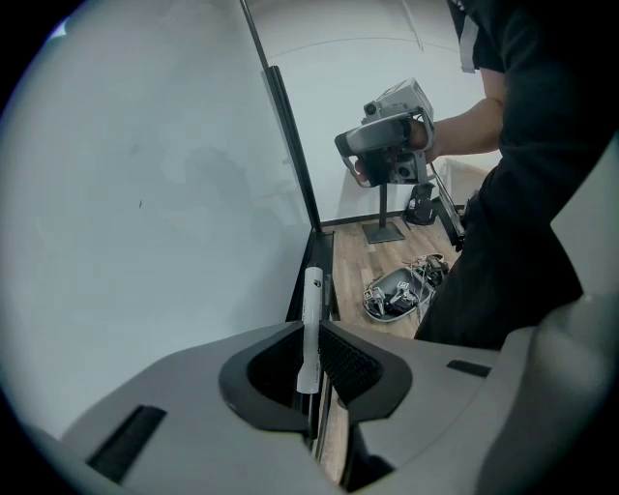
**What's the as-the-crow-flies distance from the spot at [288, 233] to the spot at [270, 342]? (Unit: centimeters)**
Just about 15.8 centimeters.

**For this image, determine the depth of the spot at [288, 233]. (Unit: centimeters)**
Around 21.2 centimeters.

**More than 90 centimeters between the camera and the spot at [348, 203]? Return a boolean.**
True

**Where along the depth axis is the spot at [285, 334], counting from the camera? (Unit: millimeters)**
I'd estimate 88 millimeters.

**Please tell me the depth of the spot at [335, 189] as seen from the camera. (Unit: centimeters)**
I'd estimate 165.0 centimeters.

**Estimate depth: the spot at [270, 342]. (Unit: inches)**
2.9 inches from the camera.

